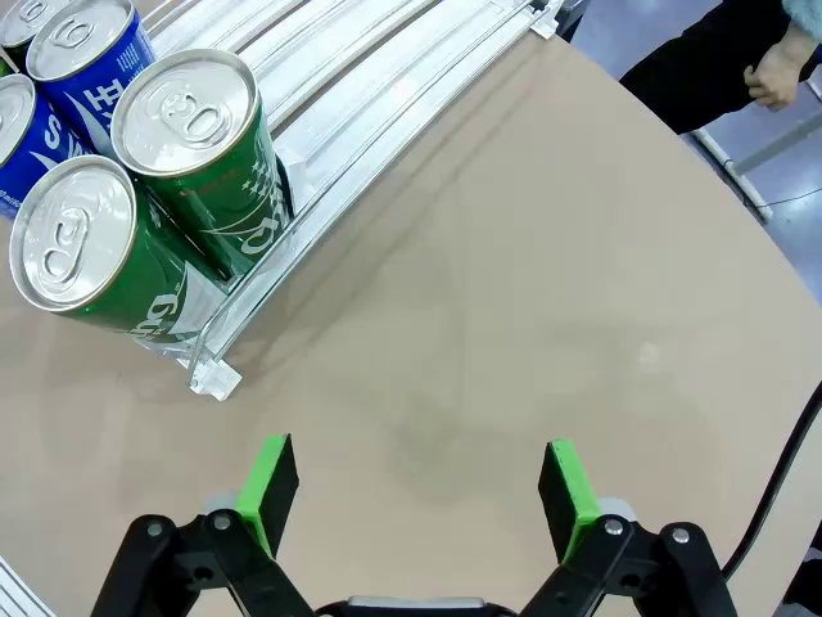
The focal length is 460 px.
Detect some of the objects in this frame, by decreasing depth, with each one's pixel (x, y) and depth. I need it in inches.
clear plastic shelf rack: [356, 82], 11.2 in
green soda can: [192, 126], 5.0 in
blue soda can: [86, 54], 4.9 in
green soda can: [87, 244], 4.6 in

